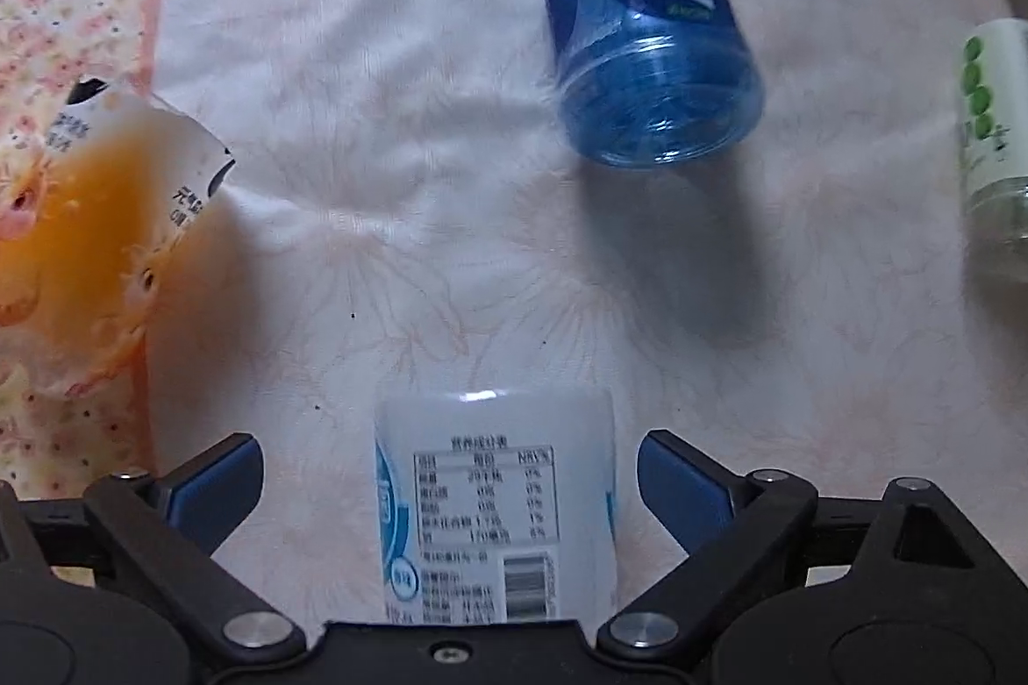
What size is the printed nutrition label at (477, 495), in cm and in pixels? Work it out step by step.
Physical size ~ 3.0 cm
Edge pixels: (417, 499), (555, 490)
Apparent size = sqrt((555 - 417)**2 + (499 - 490)**2) = 138 px
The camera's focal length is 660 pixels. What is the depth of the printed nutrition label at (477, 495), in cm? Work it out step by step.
Distance from the camera = focal length * physical size / apparent size = 660 * 3.0 / 138 = 14.3 cm
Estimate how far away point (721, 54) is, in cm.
16.3
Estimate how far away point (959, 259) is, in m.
0.222
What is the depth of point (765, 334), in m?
0.209
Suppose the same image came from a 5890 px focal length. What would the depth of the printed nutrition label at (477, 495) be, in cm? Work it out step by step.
Distance from the camera = focal length * physical size / apparent size = 5890 * 3.0 / 138 = 128.0 cm
